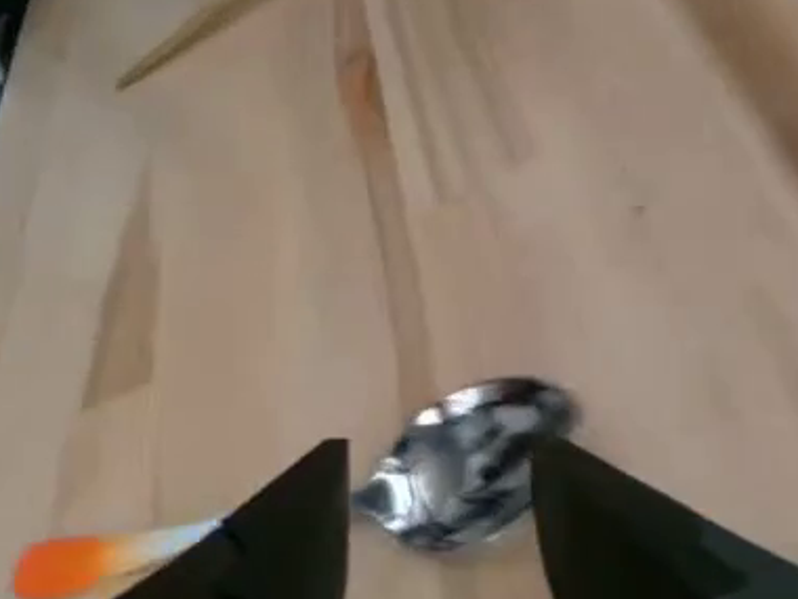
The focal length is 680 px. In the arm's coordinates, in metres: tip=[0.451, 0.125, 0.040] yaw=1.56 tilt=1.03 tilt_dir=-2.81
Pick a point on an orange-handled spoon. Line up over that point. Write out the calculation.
Orange-handled spoon: at (463, 476)
Spot straight below the gripper: (533, 543)
Offset right in the picture ~ -0.012 m
Offset up in the picture ~ 0.015 m
Picture right, in the arm's axes = (cos(yaw), sin(yaw)) = (cos(1.56), sin(1.56)) = (0.011, 1.000)
Picture up, in the arm's axes = (-sin(yaw), cos(yaw)) = (-1.000, 0.011)
Move = offset right * picture right + offset up * picture up = -0.012 * (0.011, 1.000) + 0.015 * (-1.000, 0.011) = (-0.015, -0.012) m
Goal = tip + move = (0.451, 0.125) + (-0.015, -0.012) = (0.436, 0.113) m
Length of the move = sqrt((-0.015)**2 + (-0.012)**2) = 0.019 m
Lined up already (within 0.02 m)? 0.019 < 0.02, so yes
